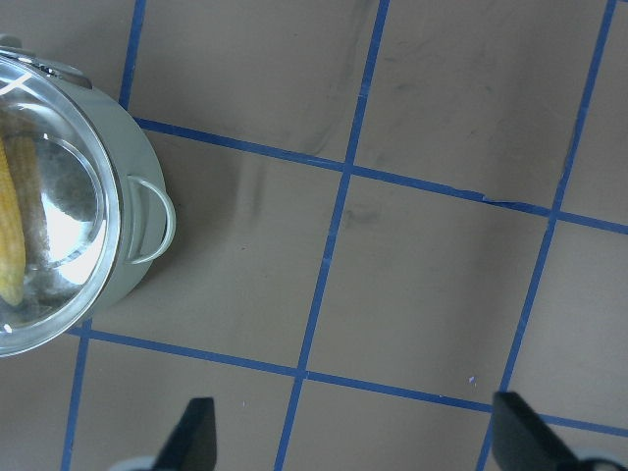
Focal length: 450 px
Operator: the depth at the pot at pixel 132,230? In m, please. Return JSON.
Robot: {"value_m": 0.37}
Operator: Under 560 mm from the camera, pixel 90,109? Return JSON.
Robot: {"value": true}
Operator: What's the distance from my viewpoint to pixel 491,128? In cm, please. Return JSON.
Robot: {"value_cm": 49}
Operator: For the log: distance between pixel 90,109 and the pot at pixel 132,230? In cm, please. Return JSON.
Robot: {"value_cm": 10}
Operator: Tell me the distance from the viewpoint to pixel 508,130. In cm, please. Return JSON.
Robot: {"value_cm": 49}
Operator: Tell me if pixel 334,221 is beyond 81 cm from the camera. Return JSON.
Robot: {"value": false}
